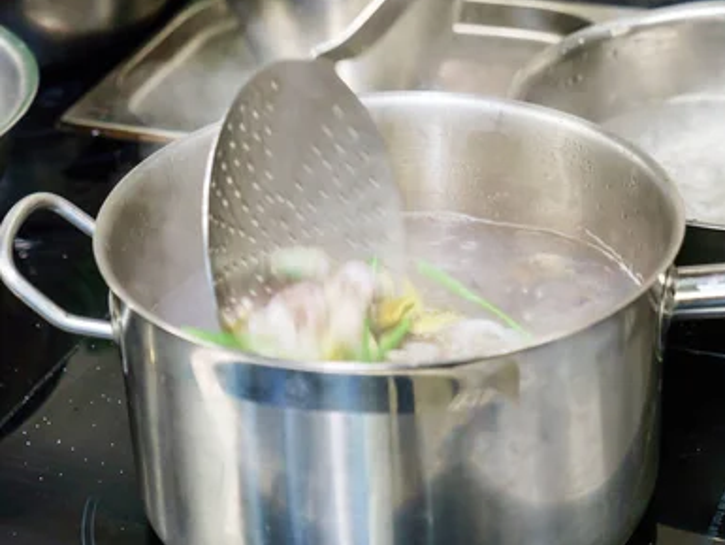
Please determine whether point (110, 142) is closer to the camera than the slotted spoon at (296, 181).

No.

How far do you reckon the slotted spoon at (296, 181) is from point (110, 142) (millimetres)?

280 mm.

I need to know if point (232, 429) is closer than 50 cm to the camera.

No.

